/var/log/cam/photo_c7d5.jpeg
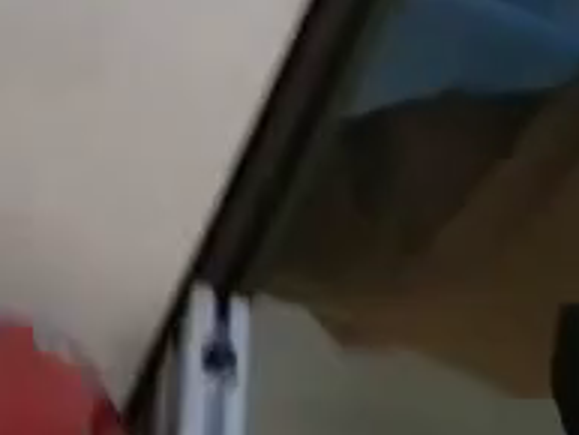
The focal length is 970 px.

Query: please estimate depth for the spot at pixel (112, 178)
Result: 26.3 cm
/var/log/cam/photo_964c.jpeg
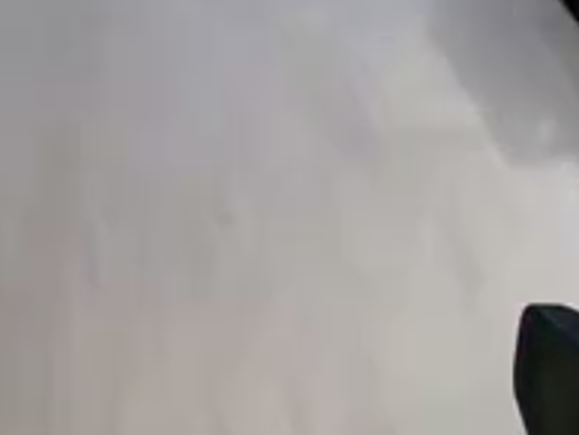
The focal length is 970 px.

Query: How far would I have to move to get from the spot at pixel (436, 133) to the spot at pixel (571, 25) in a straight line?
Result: 5.9 cm
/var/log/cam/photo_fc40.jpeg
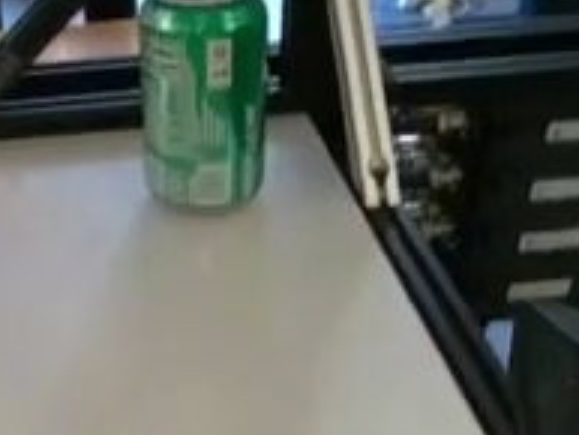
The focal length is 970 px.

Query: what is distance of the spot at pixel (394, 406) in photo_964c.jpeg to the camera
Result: 18.8 cm
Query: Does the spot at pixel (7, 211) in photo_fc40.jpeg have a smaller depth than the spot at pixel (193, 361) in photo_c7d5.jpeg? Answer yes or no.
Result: no
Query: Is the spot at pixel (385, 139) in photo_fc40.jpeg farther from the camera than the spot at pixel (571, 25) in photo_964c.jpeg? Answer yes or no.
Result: yes
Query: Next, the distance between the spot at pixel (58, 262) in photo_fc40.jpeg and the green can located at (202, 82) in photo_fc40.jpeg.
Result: 11.5 cm
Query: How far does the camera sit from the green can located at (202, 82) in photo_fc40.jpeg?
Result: 47.4 cm
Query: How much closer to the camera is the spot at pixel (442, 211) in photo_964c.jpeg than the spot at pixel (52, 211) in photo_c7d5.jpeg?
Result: 4.1 cm
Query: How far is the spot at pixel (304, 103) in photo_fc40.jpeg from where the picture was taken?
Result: 61.4 cm
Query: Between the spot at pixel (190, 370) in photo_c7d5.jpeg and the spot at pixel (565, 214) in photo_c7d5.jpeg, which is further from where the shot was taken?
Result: the spot at pixel (565, 214) in photo_c7d5.jpeg
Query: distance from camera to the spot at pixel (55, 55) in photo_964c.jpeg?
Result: 21.4 cm
